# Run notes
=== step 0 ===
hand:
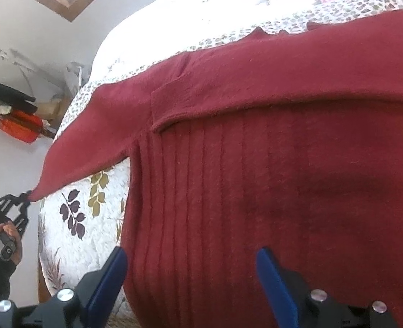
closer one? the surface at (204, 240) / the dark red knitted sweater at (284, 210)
the dark red knitted sweater at (284, 210)
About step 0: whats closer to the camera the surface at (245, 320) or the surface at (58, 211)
the surface at (245, 320)
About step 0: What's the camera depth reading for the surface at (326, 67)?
about 193 millimetres
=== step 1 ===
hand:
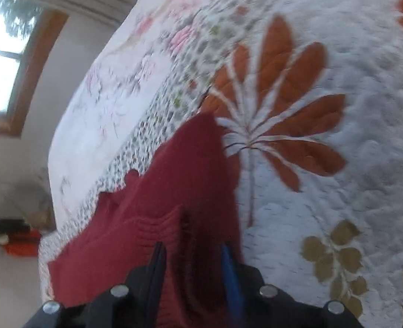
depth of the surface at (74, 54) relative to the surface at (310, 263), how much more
about 1244 millimetres
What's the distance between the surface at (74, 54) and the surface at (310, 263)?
about 1853 millimetres
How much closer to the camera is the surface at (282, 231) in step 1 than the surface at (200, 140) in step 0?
97 millimetres
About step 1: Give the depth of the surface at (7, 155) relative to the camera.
about 1745 millimetres
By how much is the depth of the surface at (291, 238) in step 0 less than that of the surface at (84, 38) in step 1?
1155 millimetres
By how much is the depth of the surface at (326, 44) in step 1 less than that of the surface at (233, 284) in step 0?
39 millimetres
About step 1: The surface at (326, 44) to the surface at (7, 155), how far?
about 2653 millimetres
